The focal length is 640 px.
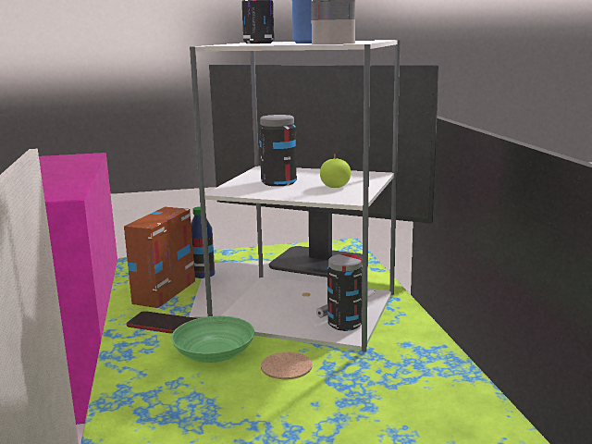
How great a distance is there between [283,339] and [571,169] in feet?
2.021

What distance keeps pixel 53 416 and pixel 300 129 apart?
931 millimetres

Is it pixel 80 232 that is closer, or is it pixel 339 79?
pixel 339 79

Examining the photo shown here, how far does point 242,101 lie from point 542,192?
2.521 ft

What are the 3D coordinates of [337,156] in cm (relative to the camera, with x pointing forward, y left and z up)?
(156.4, -10.0, 15.8)

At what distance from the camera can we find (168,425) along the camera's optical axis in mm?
1005

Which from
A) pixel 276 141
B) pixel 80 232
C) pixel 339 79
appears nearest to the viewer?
pixel 276 141

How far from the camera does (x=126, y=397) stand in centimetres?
108.4

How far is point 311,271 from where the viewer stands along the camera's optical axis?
62.62 inches

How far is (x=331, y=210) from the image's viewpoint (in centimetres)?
161.0

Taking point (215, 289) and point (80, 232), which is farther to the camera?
point (80, 232)

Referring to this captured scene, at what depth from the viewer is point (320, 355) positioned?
1.207 metres

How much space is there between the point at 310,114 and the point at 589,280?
29.52 inches

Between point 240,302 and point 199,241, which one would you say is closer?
point 240,302

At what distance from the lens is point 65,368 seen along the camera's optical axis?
1.784 meters

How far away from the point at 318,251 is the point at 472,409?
0.713 meters

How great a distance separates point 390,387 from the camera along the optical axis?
1.097 metres

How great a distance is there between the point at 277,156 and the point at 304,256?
19.06 inches

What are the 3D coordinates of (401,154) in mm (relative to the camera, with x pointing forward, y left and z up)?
(1496, -246, 158)

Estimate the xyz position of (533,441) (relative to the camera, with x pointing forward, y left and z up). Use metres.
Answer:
(0.946, -0.348, -0.323)

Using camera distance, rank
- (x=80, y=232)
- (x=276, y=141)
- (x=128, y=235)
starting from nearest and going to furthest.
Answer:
(x=276, y=141), (x=128, y=235), (x=80, y=232)

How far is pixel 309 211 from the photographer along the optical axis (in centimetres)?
163.8

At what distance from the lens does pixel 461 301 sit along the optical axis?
161.8 cm
